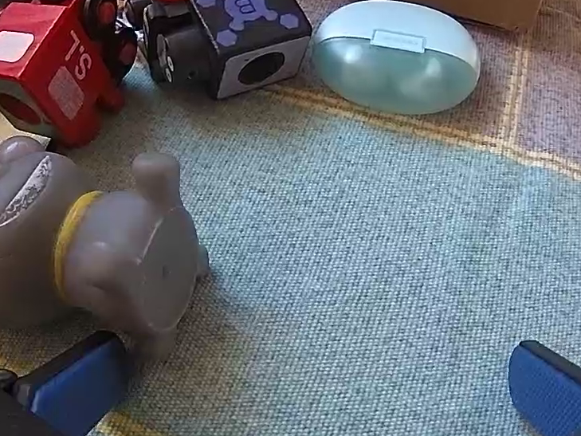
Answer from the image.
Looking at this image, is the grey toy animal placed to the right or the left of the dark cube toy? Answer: left
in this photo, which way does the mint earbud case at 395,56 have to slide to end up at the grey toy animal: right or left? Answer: left
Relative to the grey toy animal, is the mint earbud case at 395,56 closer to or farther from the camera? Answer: farther
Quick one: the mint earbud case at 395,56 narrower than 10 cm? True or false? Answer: True.
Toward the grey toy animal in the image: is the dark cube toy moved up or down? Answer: down
